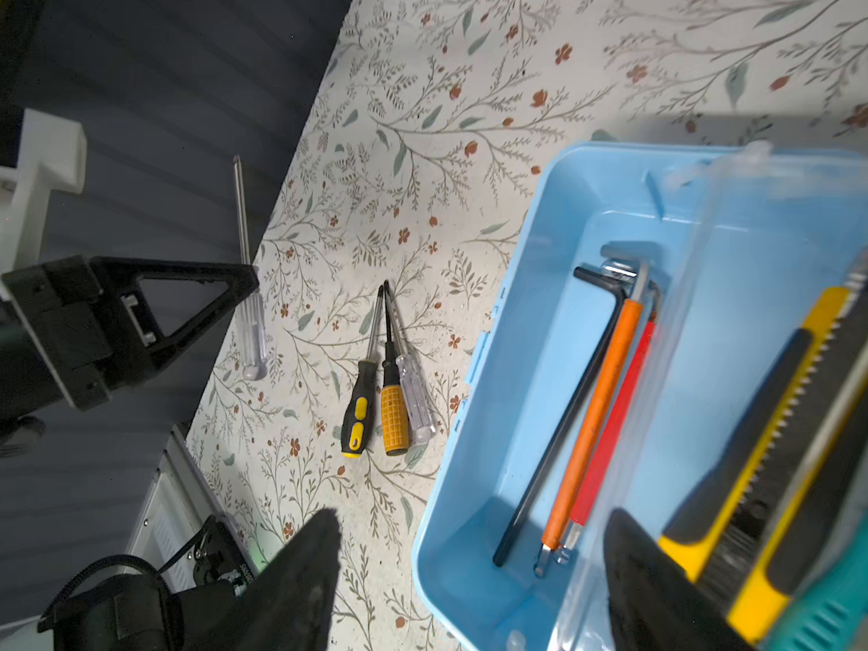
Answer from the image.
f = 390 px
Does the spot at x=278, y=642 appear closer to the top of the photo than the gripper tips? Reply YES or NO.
NO

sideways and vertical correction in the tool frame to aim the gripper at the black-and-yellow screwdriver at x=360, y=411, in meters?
left 0.100, then down 0.151

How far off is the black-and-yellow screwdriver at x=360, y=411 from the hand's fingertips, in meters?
0.284

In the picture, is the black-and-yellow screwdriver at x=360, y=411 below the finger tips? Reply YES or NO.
NO

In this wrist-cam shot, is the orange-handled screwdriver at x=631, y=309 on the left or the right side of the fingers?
right

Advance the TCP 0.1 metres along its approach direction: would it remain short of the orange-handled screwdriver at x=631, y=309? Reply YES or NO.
YES

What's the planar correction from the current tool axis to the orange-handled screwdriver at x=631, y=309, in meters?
right 0.102, then down 0.020

